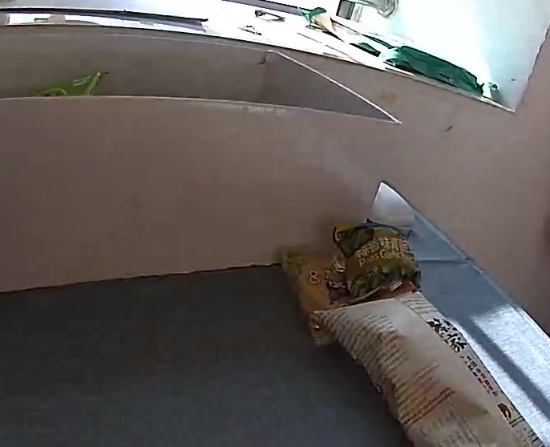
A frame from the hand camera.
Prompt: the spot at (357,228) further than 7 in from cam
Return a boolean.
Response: true

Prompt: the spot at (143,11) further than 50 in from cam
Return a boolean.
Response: false

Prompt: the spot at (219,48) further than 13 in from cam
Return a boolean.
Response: true

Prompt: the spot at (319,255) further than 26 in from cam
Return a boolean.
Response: false

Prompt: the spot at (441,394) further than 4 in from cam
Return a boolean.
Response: true

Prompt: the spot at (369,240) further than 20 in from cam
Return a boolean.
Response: false

